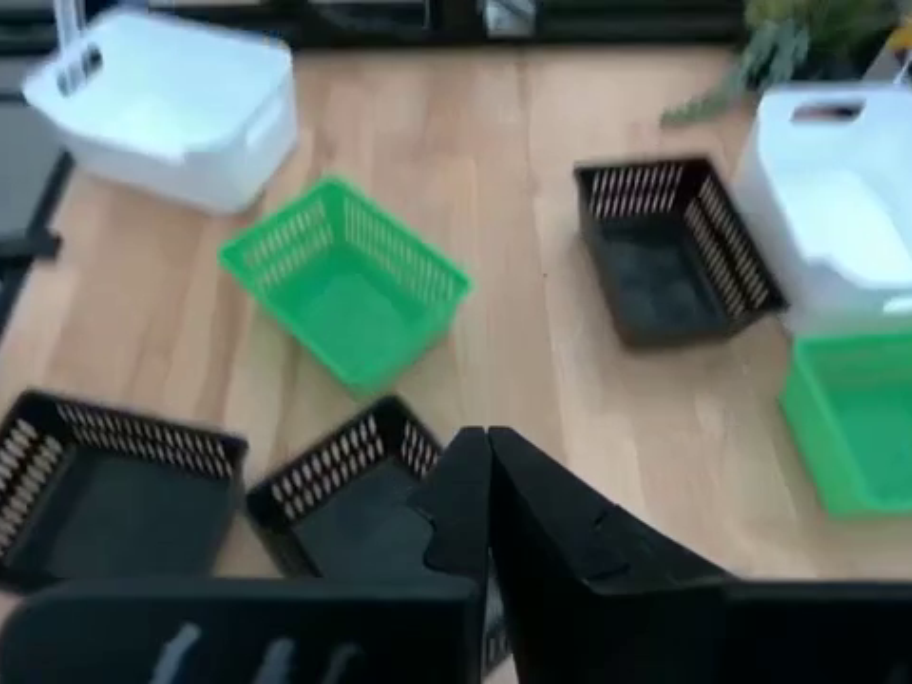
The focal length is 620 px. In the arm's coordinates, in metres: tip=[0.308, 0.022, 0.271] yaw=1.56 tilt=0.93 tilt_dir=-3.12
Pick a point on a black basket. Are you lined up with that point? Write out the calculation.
Black basket: pixel (99, 494)
Where the gripper would land, going straight down: (462, 650)
Error right in the image ≈ -0.226 m
Error up in the image ≈ 0.088 m
Image right, in the arm's axes = (cos(yaw), sin(yaw)) = (cos(1.56), sin(1.56)) = (0.011, 1.000)
Image up, in the arm's axes = (-sin(yaw), cos(yaw)) = (-1.000, 0.011)
Move = error right × image right + error up × image up = -0.226 × (0.011, 1.000) + 0.088 × (-1.000, 0.011) = (-0.090, -0.225) m
Goal = tip + move = (0.308, 0.022) + (-0.090, -0.225) = (0.218, -0.203) m
Length of the move = √((-0.090)² + (-0.225)²) = 0.242 m
Lined up (within 0.02 m)? 0.242 ≥ 0.02, so no
